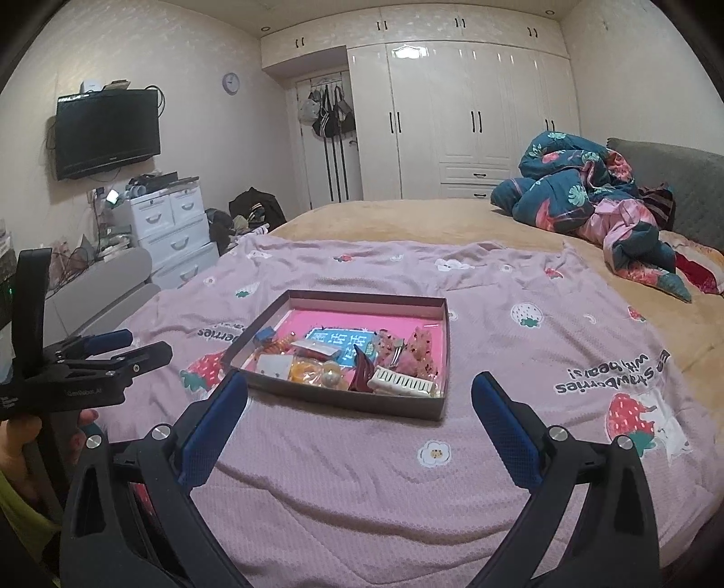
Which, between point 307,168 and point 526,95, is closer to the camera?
point 526,95

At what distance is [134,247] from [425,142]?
253.8cm

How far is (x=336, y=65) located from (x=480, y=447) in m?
3.741

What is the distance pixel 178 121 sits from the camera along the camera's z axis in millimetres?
1430

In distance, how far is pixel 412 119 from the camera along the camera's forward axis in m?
2.274

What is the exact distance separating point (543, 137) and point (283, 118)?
299.6cm

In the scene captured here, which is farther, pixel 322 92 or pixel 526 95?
pixel 322 92

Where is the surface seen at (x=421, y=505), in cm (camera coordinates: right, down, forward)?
(5.5, 18.5, 19.3)

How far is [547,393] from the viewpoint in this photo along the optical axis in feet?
0.915

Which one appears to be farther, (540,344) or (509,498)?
(540,344)

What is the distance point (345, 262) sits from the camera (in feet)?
2.361

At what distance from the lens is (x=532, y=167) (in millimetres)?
1101

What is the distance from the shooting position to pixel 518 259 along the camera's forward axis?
657 millimetres

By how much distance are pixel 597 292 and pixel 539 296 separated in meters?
0.177

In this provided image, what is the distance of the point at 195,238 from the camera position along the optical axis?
58.76 inches

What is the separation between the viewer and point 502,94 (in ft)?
6.213

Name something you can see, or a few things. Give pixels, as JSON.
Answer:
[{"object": "wall TV", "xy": [107, 131]}]

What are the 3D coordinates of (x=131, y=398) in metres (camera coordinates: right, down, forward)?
(-0.367, 0.163, 0.312)
